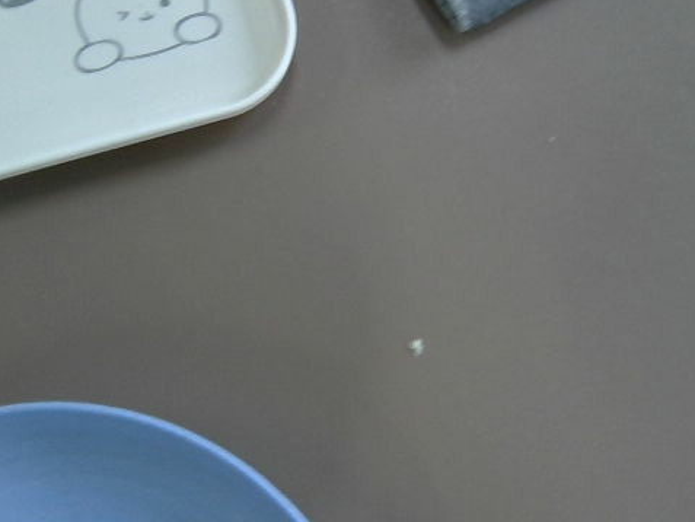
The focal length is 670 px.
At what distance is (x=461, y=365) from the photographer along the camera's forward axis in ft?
0.83

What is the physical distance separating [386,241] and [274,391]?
0.07 m

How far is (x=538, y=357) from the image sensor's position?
0.834 feet

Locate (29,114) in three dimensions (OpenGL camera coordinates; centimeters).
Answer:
(-12.6, 5.8, -26.6)

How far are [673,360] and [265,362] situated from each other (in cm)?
15.4

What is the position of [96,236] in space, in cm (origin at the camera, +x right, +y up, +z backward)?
(-9.8, 0.9, -26.3)

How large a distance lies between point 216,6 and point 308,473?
0.19 meters

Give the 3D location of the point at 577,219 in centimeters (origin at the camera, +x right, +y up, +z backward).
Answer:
(8.9, 1.6, -25.9)

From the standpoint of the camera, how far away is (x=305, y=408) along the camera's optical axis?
0.25 meters

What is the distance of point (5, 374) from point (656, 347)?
248 millimetres

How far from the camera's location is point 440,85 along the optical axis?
26.5 cm

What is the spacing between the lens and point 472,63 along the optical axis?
0.872ft

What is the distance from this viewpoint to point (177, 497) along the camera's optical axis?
0.24m

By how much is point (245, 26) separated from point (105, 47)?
0.186ft

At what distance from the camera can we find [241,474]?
226 mm

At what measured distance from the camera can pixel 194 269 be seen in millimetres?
261

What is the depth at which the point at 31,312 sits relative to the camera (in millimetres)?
261

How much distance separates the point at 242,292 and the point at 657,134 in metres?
0.17
